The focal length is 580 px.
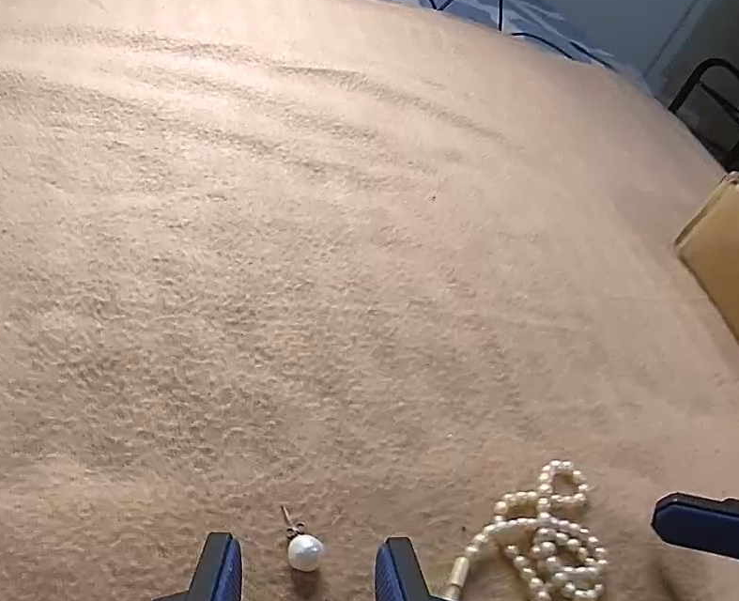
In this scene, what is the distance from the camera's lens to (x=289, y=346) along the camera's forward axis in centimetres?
17.3

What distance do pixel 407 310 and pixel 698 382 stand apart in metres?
0.16

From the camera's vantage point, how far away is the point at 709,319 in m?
0.30

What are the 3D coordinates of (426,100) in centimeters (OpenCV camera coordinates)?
(3.6, -12.0, 33.0)

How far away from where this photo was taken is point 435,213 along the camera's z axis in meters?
0.25

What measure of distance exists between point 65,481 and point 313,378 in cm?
7.6

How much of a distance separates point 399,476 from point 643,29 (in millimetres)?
2255

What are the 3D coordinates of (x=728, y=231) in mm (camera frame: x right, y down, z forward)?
(215, -51, 299)

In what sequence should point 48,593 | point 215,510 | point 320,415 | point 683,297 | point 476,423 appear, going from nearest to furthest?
point 48,593 < point 215,510 < point 320,415 < point 476,423 < point 683,297

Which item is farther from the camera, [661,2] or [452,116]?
[661,2]

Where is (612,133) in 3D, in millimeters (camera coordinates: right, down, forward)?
(203, -145, 442)

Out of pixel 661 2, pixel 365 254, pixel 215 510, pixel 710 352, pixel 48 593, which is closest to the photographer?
pixel 48 593

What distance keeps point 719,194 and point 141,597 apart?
35.5 centimetres

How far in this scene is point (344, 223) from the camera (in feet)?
0.73

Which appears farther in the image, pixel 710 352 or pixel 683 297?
pixel 683 297

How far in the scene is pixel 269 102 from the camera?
26.5 cm

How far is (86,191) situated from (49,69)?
10.1 centimetres

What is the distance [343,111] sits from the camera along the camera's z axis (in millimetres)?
283

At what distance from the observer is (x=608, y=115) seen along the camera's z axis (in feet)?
1.56

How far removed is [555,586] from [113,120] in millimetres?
237

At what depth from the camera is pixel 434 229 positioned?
241mm

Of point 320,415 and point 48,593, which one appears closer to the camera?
point 48,593

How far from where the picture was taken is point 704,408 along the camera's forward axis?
241 millimetres
